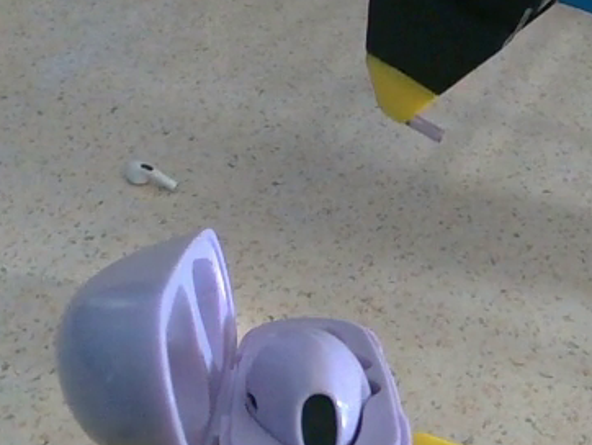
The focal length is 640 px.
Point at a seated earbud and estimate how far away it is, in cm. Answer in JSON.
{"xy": [306, 380], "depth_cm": 6.4}
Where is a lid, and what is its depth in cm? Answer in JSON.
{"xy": [148, 334], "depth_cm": 5.9}
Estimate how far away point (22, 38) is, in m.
0.48
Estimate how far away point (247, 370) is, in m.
0.07
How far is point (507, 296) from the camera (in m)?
0.33
